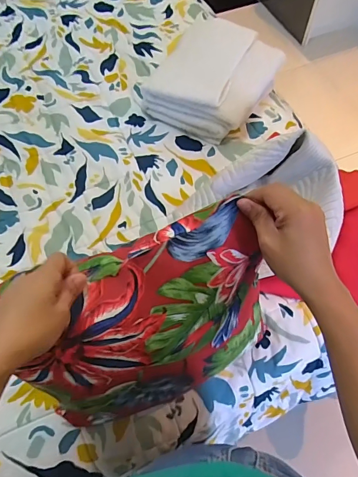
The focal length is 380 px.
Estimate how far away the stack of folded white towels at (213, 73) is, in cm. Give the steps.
Edges: (254, 30), (175, 127)
Actual size: about 31.7 cm
Apparent size = sqrt((254 - 175)^2 + (127 - 30)^2) = 125 px
Depth = focal length * actual size / apparent size = 380 * 31.7 / 125 = 96.4 cm
